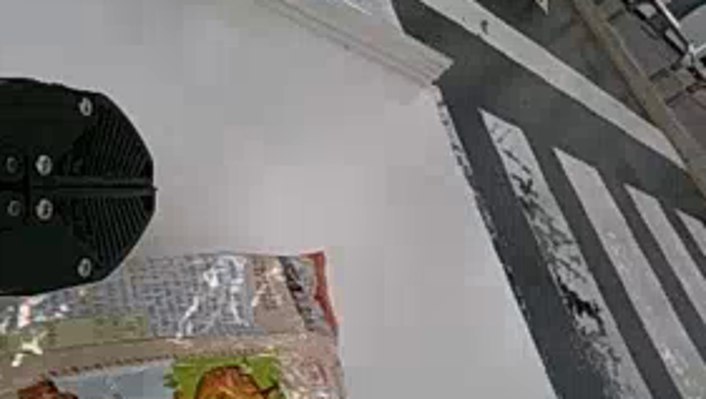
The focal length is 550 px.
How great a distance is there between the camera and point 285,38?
53.5 cm

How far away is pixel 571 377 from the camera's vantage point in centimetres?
206.5

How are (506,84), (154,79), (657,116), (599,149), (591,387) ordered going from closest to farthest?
(154,79)
(591,387)
(506,84)
(599,149)
(657,116)

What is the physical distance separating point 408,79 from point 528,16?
481.6cm

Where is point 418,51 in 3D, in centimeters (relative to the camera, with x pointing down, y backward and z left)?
(-17.9, -65.8, -7.7)

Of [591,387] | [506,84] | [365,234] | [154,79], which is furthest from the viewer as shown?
[506,84]

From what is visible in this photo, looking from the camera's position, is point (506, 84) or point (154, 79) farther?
point (506, 84)

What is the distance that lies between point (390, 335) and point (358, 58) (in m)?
0.336

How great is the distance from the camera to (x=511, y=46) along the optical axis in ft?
13.208

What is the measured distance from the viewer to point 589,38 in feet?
21.491

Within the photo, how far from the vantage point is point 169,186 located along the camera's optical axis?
347mm

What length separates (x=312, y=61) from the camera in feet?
1.789

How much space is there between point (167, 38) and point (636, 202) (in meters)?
4.104

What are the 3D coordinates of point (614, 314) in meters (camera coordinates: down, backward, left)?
(0.538, -2.627, -1.214)

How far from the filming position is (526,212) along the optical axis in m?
2.614

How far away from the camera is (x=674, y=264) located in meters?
3.684

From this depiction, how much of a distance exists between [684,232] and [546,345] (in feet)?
9.688

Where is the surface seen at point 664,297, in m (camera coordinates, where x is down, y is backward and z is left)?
(0.556, -3.213, -1.768)

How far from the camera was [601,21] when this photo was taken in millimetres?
6937

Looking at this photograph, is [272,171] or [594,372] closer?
[272,171]

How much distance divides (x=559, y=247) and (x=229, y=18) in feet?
7.959

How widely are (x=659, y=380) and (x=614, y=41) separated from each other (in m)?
5.318

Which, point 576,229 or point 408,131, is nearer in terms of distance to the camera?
point 408,131
